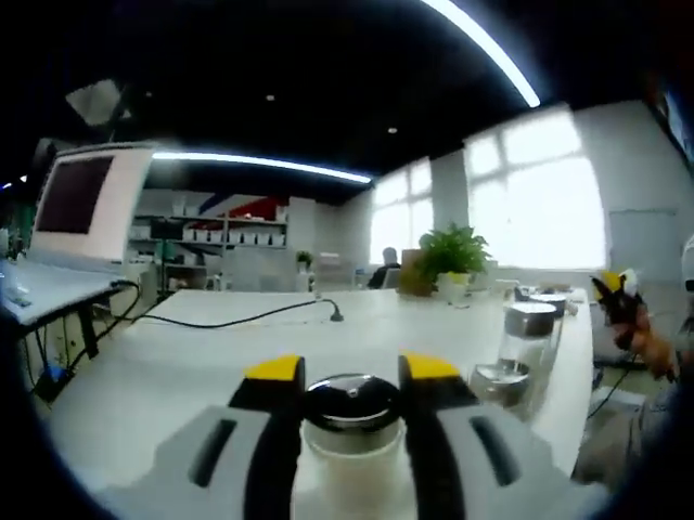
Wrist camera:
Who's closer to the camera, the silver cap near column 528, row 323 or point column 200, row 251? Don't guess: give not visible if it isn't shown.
the silver cap near column 528, row 323
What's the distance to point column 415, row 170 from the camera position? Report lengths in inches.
about 140.9 in
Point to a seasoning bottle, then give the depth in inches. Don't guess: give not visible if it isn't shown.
column 349, row 432, 2.9 in
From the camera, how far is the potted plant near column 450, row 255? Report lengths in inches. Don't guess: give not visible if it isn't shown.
about 40.0 in
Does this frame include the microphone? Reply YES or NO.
NO
